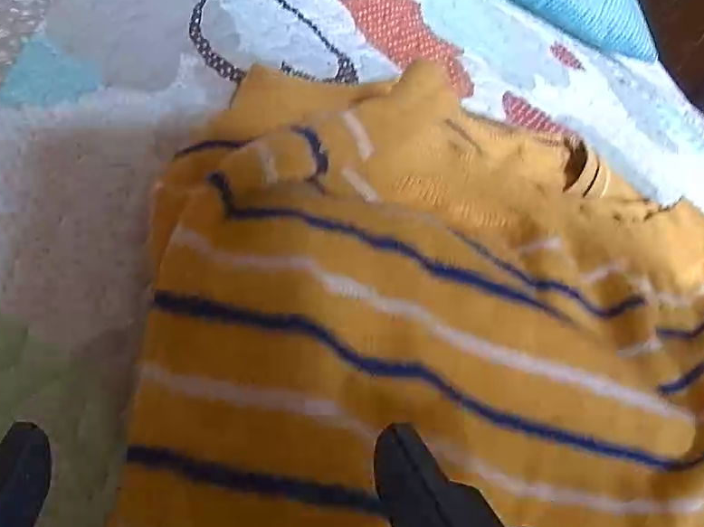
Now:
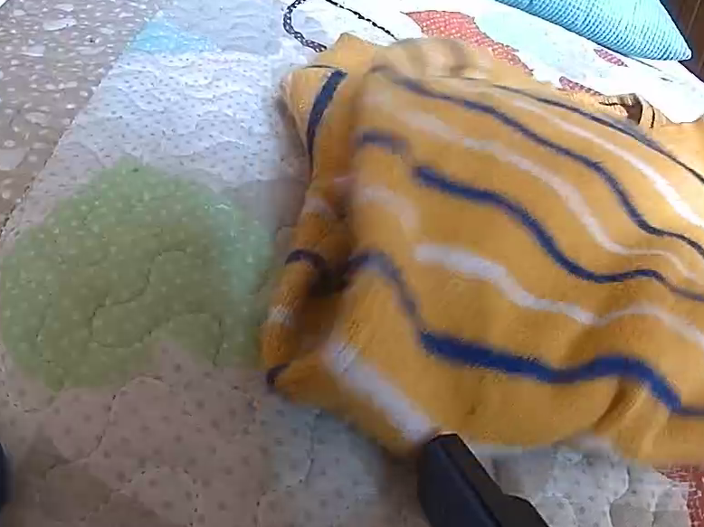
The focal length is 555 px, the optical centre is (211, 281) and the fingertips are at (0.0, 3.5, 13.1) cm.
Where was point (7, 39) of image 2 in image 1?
out of view
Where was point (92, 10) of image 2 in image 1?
out of view
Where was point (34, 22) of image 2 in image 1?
out of view
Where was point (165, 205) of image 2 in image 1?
[8, 381]
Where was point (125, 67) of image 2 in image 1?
out of view
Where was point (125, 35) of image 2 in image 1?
out of view
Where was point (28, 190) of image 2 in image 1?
out of view
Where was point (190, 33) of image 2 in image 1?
[72, 60]
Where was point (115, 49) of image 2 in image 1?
out of view
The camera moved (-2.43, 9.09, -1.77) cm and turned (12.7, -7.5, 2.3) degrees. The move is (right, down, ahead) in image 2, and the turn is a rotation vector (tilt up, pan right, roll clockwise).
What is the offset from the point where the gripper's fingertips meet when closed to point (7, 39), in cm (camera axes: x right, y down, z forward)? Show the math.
In image 1: out of view, so can't triangulate
Estimated depth: about 25.3 cm
Right of the camera: about -10.5 cm
Down from the camera: about -12.5 cm
Offset = (right, down, depth) - fingertips = (-10.5, -12.5, 25.3) - (0.0, 3.5, 13.1) = (-10.5, -16.0, 12.2) cm
Would the fingertips close on that exact spot? no
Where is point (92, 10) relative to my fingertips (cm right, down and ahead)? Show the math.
In image 1: out of view, so can't triangulate
Estimated depth: about 29.0 cm
Right of the camera: about -6.9 cm
Down from the camera: about -15.8 cm
Offset = (right, down, depth) - fingertips = (-6.9, -15.8, 29.0) - (0.0, 3.5, 13.1) = (-6.9, -19.3, 15.9) cm
Would the fingertips close on that exact spot? no
